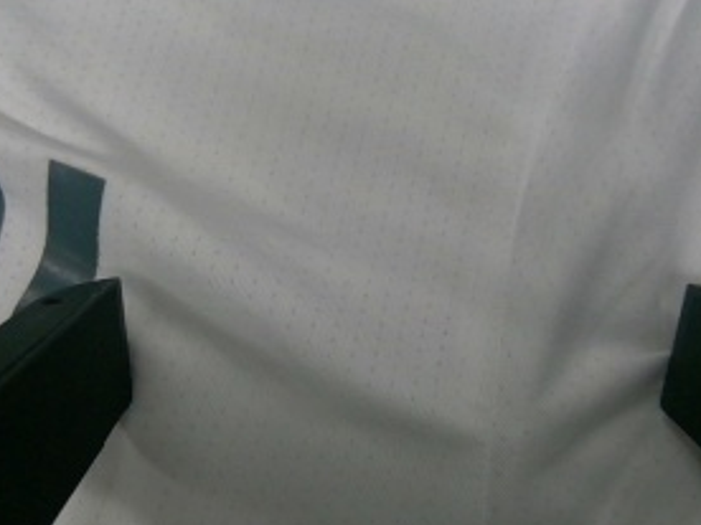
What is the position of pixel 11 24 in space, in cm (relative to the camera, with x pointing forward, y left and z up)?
(12.5, 7.9, 5.5)

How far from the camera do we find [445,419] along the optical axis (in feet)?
0.30

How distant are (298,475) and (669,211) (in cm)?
8.0

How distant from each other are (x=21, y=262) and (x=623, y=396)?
0.11 meters

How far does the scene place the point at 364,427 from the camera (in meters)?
0.09

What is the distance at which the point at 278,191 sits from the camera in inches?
4.75

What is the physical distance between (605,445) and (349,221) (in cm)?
6.4

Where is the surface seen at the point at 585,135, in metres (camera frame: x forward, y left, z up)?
(0.122, -0.052, 0.028)

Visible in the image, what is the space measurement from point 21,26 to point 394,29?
0.283ft

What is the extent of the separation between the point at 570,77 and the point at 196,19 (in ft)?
0.28

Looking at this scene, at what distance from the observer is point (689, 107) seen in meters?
0.12

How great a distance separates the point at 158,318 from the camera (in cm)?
9.5

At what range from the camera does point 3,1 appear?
125 mm

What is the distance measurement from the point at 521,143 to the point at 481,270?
0.03 meters

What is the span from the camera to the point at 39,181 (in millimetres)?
121

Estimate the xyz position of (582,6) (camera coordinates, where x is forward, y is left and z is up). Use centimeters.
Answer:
(12.4, -5.2, 5.8)

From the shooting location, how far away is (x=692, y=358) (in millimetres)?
89

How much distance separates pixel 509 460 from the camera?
0.09 metres
